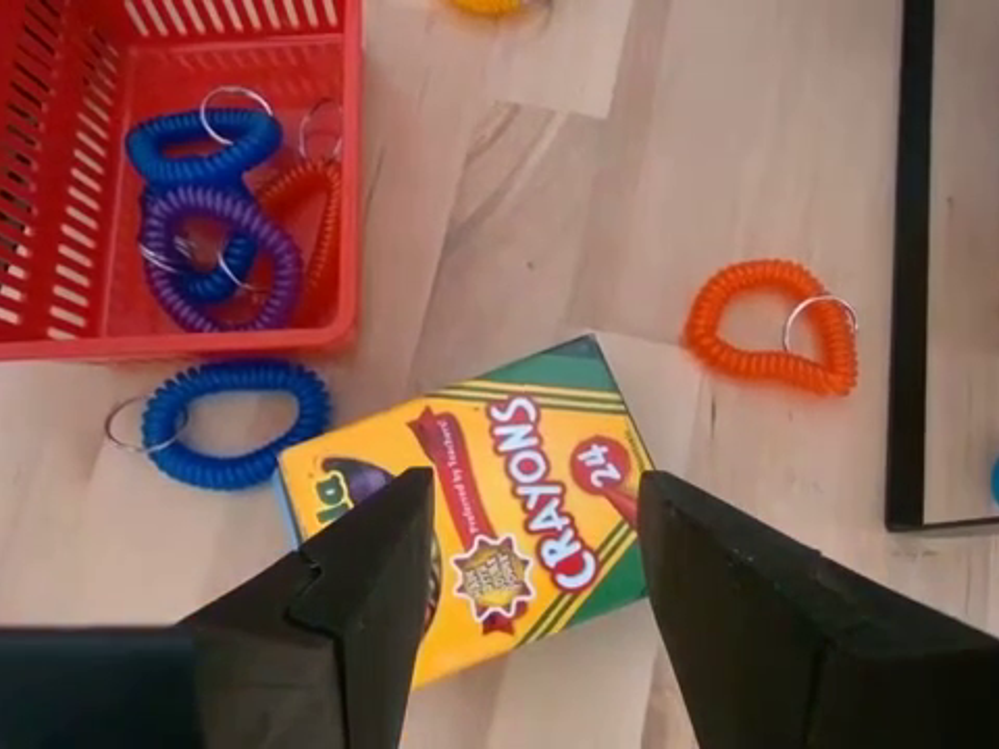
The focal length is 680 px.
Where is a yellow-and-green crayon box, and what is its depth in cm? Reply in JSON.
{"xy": [492, 510], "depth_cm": 18.2}
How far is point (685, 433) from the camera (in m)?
0.212
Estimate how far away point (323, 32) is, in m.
0.249
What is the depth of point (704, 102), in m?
0.241
